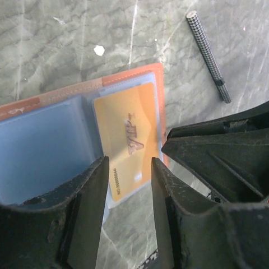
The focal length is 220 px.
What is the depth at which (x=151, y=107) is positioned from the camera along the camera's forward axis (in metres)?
0.177

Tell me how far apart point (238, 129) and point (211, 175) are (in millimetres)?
43

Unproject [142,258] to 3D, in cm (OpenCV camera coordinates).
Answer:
(0.8, 13.6, 23.8)

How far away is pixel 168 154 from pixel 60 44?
112mm

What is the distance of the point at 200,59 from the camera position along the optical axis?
22.4 centimetres

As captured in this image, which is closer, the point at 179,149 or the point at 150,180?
the point at 179,149

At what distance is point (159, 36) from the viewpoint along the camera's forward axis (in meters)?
0.179

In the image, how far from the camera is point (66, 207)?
6.9 centimetres

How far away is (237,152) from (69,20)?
0.460 ft

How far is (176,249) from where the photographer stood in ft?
0.200

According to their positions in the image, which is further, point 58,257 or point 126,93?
point 126,93

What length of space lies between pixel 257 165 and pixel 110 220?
0.126m

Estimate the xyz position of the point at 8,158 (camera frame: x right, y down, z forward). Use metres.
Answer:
(-0.067, 0.013, 0.116)

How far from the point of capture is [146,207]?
0.222 metres

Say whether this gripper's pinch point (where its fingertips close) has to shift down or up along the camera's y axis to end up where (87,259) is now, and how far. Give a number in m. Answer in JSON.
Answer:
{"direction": "down", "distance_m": 0.034}

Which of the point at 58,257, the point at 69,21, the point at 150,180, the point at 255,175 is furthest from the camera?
the point at 150,180

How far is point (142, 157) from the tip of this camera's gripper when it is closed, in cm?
3.4

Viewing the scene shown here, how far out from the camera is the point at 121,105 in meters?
0.157

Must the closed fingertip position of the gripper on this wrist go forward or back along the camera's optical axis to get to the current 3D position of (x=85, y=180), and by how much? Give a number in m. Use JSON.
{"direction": "back", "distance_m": 0.049}

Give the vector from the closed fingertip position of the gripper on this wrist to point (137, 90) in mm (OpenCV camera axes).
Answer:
(-2, -52, 15)

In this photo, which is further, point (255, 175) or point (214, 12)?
point (214, 12)

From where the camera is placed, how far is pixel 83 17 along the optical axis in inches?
5.22

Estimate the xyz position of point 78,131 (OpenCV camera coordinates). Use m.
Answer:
(-0.035, -0.002, 0.140)

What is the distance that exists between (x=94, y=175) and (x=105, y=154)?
0.049 m

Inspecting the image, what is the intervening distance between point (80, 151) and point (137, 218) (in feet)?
0.358

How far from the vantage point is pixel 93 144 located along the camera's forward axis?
0.488 feet

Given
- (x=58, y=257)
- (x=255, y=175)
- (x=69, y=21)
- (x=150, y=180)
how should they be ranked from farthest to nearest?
(x=150, y=180) → (x=255, y=175) → (x=69, y=21) → (x=58, y=257)
